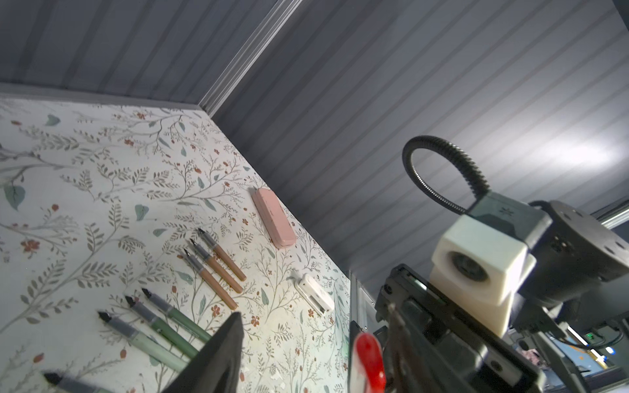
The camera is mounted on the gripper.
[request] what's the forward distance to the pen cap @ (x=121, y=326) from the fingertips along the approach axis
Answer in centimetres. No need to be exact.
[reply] 9
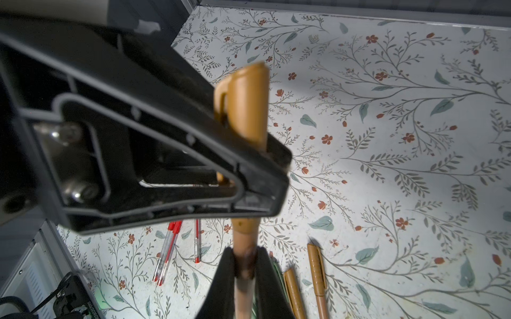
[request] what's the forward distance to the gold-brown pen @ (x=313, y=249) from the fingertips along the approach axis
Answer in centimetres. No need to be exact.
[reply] 11
